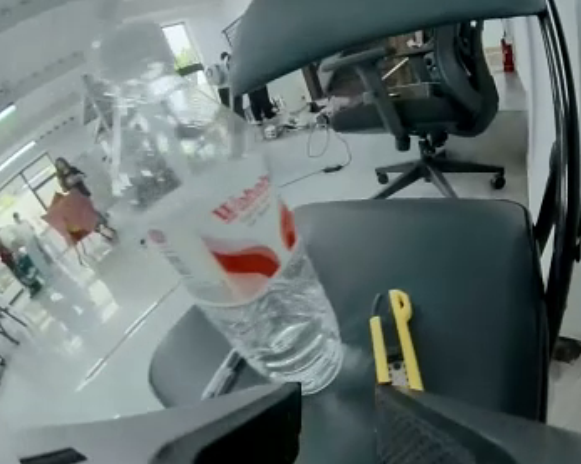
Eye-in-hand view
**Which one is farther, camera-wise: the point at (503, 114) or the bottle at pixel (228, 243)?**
The point at (503, 114).

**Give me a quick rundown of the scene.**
The gripper is over a dark chair seat that has a few items on it, including a plastic bottle and a yellow-handled tool. Behind it is a bright room with a pale shiny floor, a wheeled office chair and some people off to the left.

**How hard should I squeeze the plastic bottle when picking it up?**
Gently, so it doesn't crush.

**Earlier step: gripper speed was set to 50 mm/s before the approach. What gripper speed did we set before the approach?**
50 mm/s

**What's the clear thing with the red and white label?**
It's a transparent plastic bottle.

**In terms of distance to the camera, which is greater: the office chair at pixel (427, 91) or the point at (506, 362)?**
The office chair at pixel (427, 91).

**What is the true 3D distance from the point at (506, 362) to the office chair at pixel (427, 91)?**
86.8 centimetres.

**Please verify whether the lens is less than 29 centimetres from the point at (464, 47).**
No.

